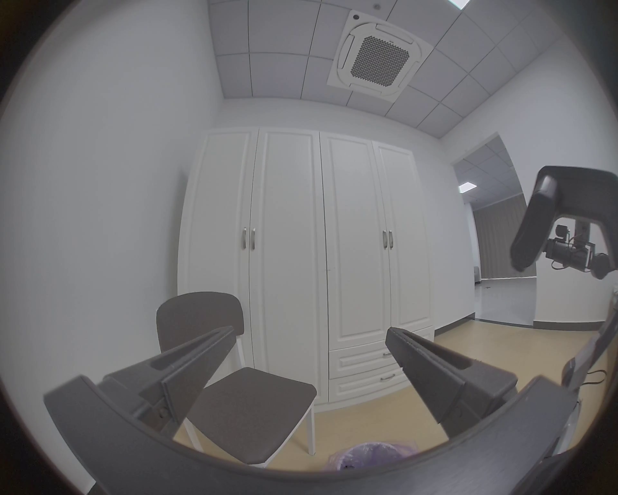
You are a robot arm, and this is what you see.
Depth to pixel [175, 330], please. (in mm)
Approximately 423 mm.

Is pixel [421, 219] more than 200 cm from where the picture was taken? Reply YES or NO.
NO.

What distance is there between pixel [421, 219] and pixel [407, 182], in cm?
Approximately 29 cm.

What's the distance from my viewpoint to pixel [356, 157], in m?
Approximately 1.00 m.

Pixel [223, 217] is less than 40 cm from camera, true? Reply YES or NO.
NO.

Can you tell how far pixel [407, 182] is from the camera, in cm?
Approximately 106 cm.

